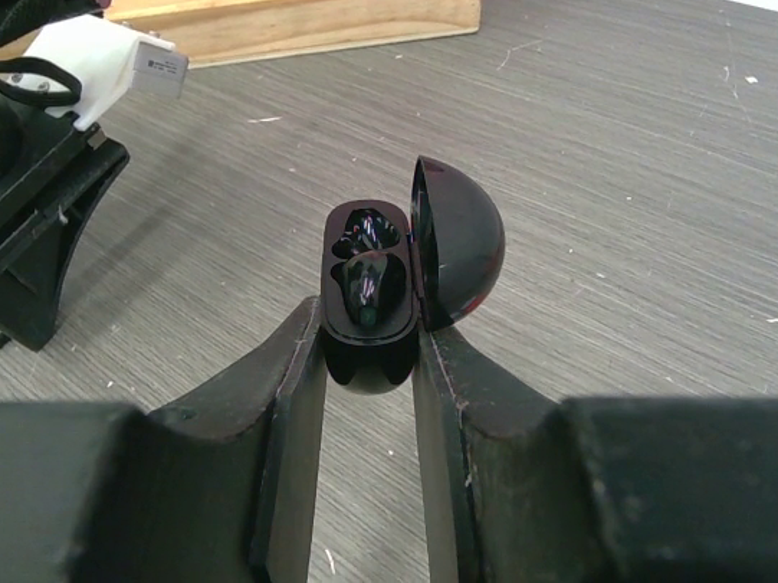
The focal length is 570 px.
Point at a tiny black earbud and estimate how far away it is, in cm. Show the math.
Location: (374, 277)
Edges: (364, 252), (385, 319)
Size in the image = sqrt((385 - 364)^2 + (319 - 252)^2) = 70 px
Physical size: about 1.5 cm
Distance = focal length * physical size / size in the image = 570 * 1.5 / 70 = 12.2 cm
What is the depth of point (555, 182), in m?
0.354
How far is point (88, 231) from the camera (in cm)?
35.5
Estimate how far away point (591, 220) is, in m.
0.332
